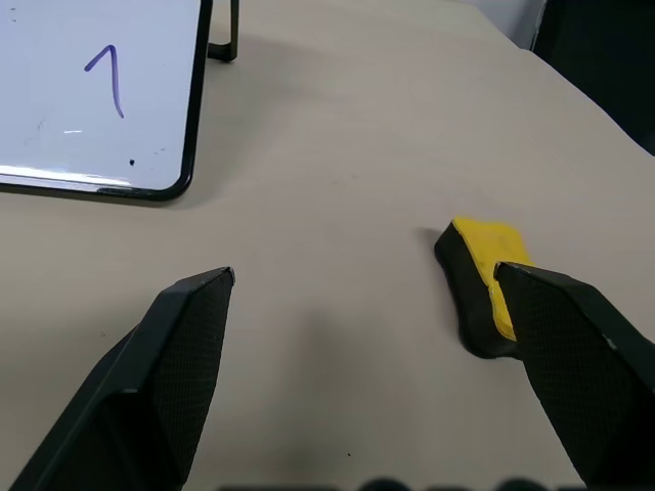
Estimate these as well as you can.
What's the camera depth reading for the surface at column 230, row 165? ~21.3 cm.
Can you tell how far the surface at column 566, row 323 is from the camera? ~7.4 cm.
From the camera, how far is the surface at column 107, row 117? ~17.5 cm.
Along the viewing direction, how far away is the surface at column 87, row 155? ~17.2 cm.
Along the viewing direction, how far away is the surface at column 457, row 241? ~18.0 cm.
Estimate the camera's range to the surface at column 646, row 365. ~6.0 cm.
The surface at column 32, row 92 — depth? ~16.9 cm.
